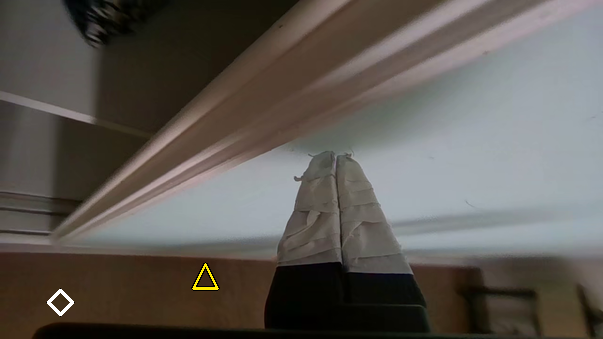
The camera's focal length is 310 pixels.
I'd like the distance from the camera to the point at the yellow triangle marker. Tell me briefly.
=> It's 86.5 cm away.
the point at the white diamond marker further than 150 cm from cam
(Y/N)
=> N
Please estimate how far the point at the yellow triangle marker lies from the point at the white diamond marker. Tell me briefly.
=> Straight line: 32.6 cm.
